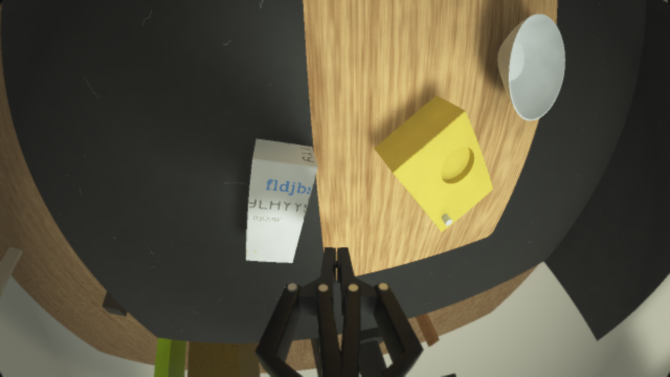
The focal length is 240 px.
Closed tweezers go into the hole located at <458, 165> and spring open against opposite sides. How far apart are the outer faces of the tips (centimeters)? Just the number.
3

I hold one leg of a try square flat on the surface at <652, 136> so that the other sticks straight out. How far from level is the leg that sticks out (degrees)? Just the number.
0

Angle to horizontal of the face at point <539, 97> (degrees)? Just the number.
55

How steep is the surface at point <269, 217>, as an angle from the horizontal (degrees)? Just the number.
0

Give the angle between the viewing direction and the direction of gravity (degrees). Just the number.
38

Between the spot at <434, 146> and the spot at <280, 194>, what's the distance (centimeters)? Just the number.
11

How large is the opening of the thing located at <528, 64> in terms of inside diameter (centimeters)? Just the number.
9

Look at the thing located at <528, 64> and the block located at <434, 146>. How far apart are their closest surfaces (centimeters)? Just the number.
4

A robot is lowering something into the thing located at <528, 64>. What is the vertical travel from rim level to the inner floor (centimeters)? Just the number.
3

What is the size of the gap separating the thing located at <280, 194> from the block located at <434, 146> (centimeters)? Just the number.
5

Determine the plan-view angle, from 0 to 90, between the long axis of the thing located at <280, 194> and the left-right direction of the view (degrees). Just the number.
74

